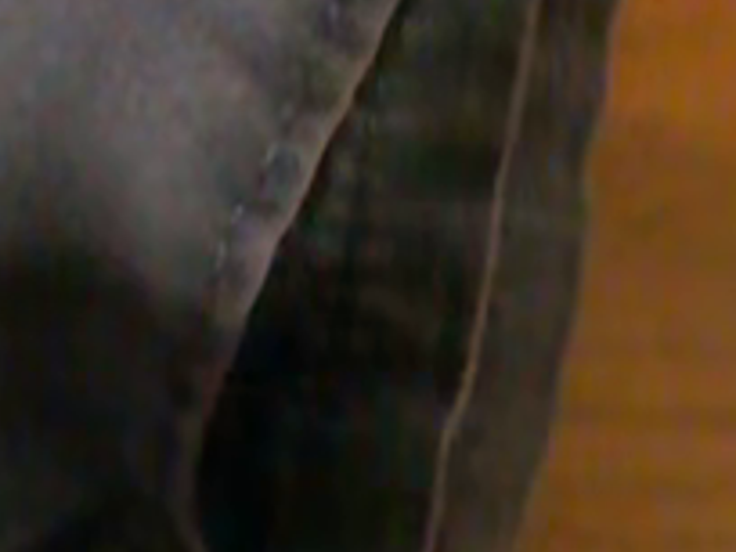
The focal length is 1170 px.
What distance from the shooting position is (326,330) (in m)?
0.091

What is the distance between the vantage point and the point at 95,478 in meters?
0.087

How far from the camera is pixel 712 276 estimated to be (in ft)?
0.342

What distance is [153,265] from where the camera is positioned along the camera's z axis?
0.289 feet

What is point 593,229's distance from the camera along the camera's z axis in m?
0.101

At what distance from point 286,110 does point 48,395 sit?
0.028 metres

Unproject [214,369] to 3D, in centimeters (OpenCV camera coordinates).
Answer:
(-1.2, 0.7, 8.9)

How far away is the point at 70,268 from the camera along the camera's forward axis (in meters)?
0.087

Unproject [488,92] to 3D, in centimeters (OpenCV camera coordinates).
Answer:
(0.8, -1.4, 9.3)

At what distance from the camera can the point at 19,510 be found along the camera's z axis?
0.085 meters

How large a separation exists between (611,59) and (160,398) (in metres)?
0.045

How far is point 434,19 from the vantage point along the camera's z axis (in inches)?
3.60

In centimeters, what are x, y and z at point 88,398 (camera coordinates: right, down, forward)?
(-2.1, 0.9, 8.7)

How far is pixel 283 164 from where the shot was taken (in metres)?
0.090
